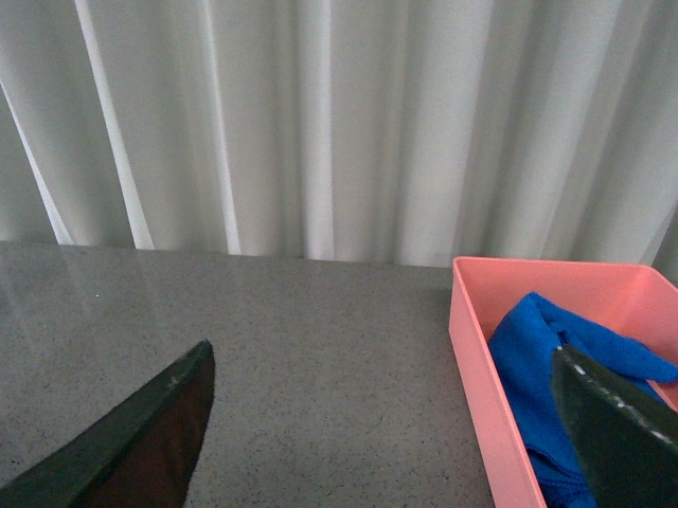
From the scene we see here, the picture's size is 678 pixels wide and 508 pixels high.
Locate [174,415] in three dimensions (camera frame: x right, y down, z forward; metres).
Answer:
(-0.032, 0.030, 0.081)

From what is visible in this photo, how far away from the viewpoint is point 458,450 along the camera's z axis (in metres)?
0.395

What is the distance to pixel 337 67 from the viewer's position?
546 mm

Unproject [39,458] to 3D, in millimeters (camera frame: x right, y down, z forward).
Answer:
(-279, 186, 389)

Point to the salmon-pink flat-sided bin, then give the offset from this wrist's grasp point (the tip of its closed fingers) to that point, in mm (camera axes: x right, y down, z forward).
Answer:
(481, 377), offset (122, 86, 285)

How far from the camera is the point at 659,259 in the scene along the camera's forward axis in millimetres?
654

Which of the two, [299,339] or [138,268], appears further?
[138,268]

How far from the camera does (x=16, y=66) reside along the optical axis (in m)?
0.581

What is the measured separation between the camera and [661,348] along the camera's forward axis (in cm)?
48.7

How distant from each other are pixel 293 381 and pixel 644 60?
0.591 meters

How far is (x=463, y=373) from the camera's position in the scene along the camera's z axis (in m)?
0.461

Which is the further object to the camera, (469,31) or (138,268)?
(138,268)

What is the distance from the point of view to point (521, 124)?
591 mm

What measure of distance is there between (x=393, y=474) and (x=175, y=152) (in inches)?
21.54

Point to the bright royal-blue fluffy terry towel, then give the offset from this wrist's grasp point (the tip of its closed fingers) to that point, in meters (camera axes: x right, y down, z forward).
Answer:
(521, 345), offset (0.174, 0.064, 0.318)

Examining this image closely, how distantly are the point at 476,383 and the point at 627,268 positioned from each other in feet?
0.929

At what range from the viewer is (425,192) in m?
0.641

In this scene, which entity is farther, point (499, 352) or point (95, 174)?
point (95, 174)

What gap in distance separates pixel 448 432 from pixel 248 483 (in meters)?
0.194
